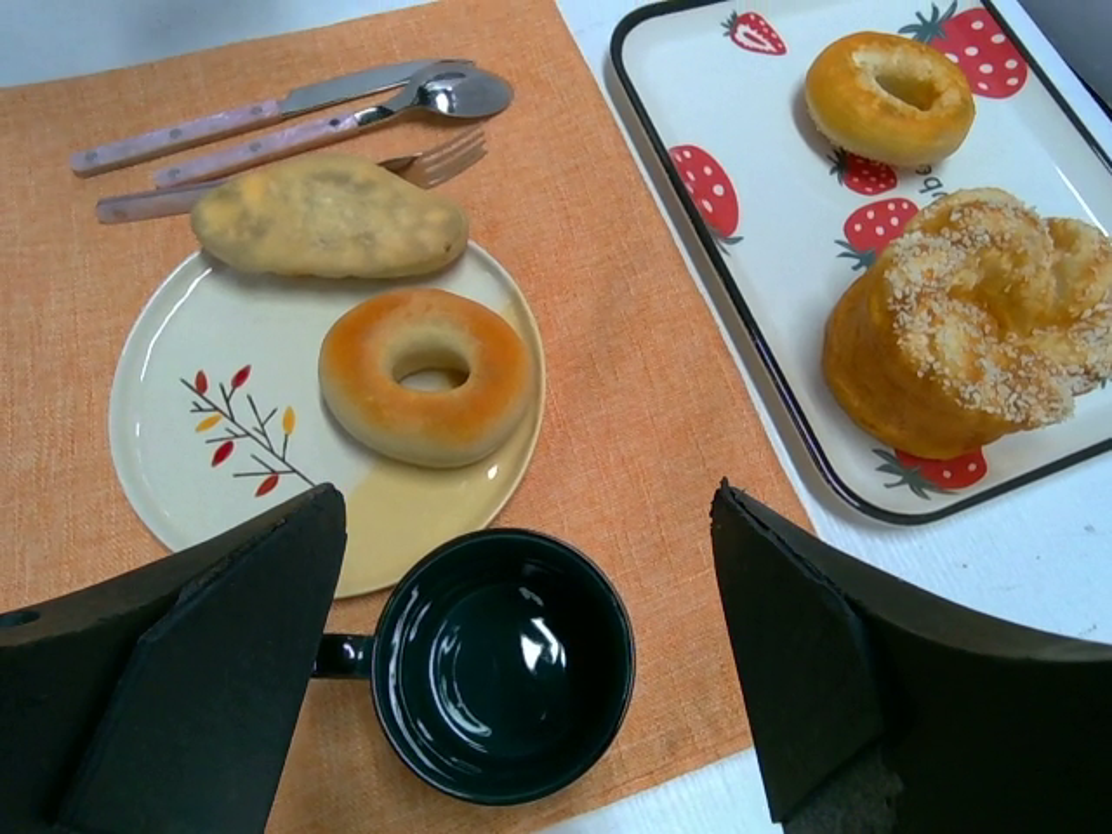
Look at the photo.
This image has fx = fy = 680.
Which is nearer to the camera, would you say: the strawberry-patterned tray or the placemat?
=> That's the placemat.
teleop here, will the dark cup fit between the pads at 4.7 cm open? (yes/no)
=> No.
